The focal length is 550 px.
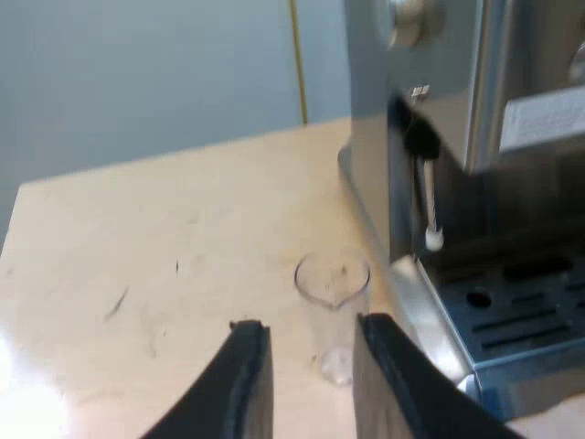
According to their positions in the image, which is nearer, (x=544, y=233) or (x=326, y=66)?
(x=544, y=233)

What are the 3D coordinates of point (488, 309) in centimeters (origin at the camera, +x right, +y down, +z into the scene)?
(13.8, 5.6, 40.8)

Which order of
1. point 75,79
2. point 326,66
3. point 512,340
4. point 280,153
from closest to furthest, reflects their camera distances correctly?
point 512,340 → point 280,153 → point 75,79 → point 326,66

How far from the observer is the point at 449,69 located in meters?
0.26

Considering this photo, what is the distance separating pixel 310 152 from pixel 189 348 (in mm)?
297

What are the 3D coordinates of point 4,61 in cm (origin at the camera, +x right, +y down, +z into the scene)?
(-60.2, -34.9, 113.5)

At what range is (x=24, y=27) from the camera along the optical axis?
110.2 centimetres

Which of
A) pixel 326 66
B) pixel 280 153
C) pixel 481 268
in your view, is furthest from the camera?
pixel 326 66

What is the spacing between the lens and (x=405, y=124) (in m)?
0.37

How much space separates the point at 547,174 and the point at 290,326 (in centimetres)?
24.3

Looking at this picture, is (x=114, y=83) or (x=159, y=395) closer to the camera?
(x=159, y=395)

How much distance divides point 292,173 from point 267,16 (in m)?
0.66

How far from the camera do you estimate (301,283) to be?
1.240ft

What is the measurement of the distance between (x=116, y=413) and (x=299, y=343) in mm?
157

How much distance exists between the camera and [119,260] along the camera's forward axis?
57.6 cm

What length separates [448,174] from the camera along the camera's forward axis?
1.318ft

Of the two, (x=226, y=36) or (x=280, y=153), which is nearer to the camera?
(x=280, y=153)

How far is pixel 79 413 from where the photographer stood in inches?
17.75

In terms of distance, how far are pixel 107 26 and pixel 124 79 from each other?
115 millimetres

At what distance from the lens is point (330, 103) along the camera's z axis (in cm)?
135.6

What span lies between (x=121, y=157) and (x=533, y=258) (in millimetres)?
1108

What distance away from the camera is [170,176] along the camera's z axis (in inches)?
26.50

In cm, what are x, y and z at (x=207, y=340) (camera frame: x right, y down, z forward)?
(-8.2, 9.4, 48.8)
